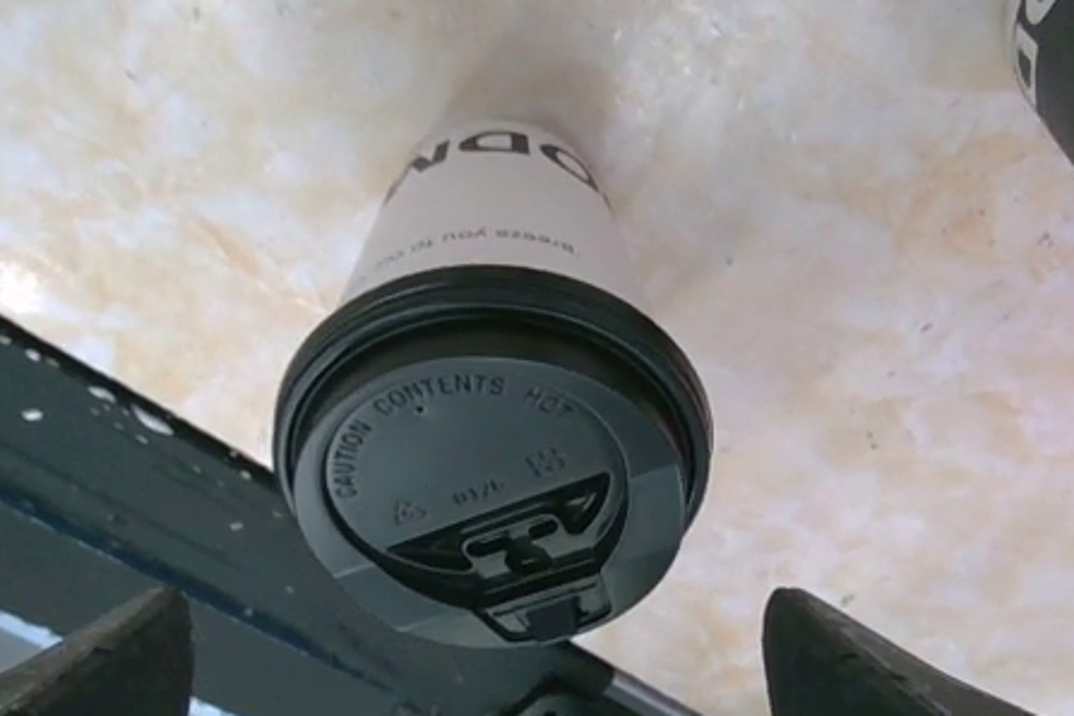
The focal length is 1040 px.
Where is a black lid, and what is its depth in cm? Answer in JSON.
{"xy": [493, 412], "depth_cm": 19.2}
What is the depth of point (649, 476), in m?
0.20
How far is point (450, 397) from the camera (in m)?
0.19
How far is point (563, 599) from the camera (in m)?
0.22
